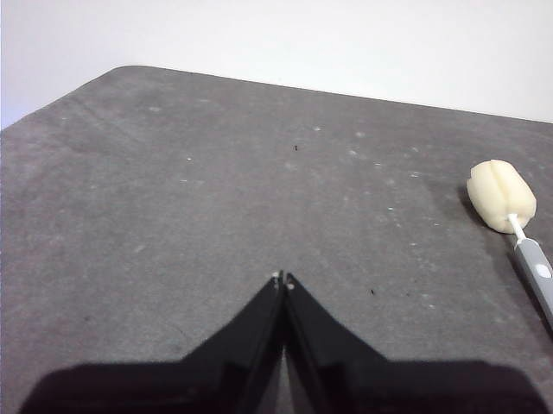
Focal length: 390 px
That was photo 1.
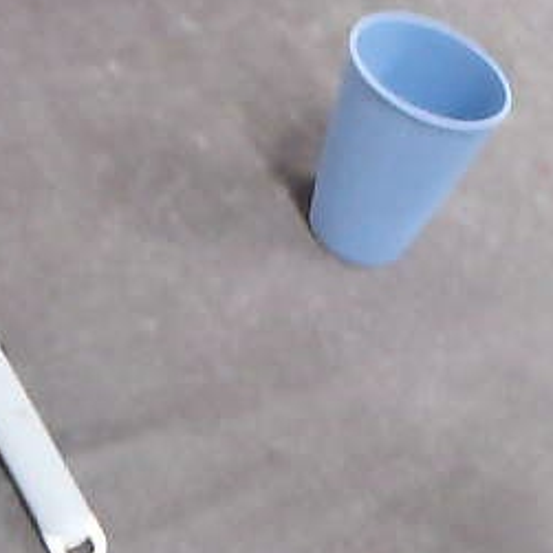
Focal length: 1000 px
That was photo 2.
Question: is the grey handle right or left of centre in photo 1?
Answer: right

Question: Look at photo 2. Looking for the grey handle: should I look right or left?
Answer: left

